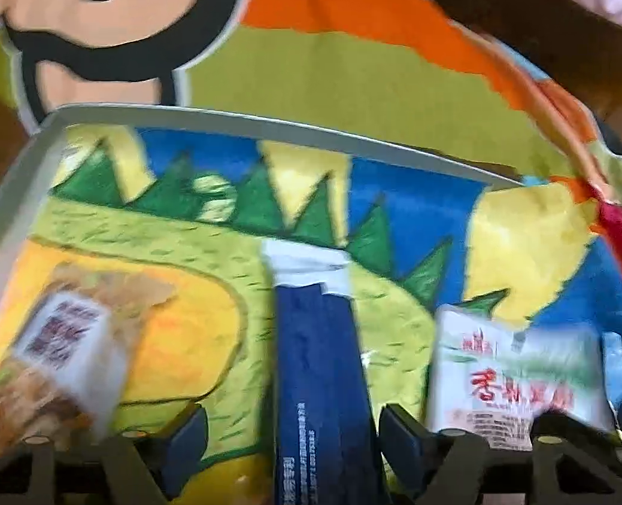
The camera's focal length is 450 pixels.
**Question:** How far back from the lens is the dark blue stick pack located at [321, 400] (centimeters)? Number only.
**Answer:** 15.7

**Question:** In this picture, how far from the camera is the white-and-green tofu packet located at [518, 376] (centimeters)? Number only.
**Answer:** 20.8

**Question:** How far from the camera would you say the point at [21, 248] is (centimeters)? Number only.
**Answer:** 18.3

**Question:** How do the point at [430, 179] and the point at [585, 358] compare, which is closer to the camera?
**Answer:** point at [585, 358]

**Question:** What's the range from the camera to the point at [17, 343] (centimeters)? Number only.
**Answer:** 12.8

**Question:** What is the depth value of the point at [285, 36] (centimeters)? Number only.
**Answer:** 28.4

